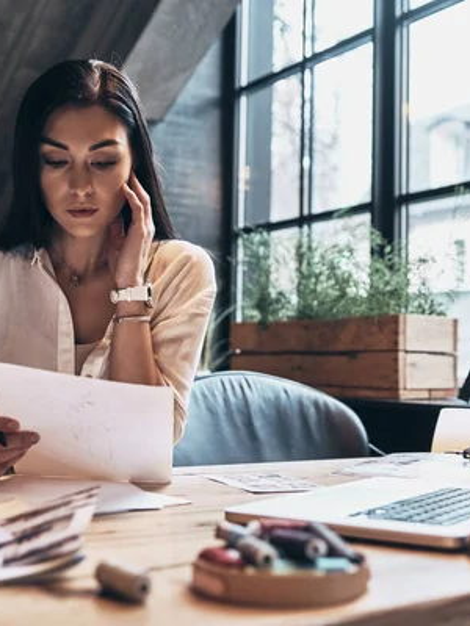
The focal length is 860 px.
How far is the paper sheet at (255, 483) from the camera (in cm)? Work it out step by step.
Endpoints: (217, 482), (313, 482)
Physical span ≈ 15.1 cm
Span in pixels = 313 - 217 = 96 px
Distance from the camera = focal length × physical span / span in pixels = 860 × 15.1 / 96 = 135.3 cm
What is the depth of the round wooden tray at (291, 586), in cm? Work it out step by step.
Endpoints: (190, 581), (367, 587)
Physical span ≈ 12.8 cm
Span in pixels = √((367 - 190)² + (587 - 581)²) = 177 px
Distance from the camera = focal length × physical span / span in pixels = 860 × 12.8 / 177 = 62.2 cm
